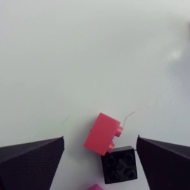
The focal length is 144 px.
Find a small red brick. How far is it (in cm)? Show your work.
Pixel: (104, 133)
Edge pixels: (95, 152), (112, 118)
Apparent size = √((112 − 95)² + (152 − 118)²) = 38 px
Real size ≈ 3.2 cm
Depth = focal length × real size ÷ apparent size = 144 × 3.2 ÷ 38 = 12.1 cm
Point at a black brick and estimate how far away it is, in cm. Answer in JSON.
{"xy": [120, 166], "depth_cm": 12.0}
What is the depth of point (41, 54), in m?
0.162
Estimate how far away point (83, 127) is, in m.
0.147
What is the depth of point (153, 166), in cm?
7.9
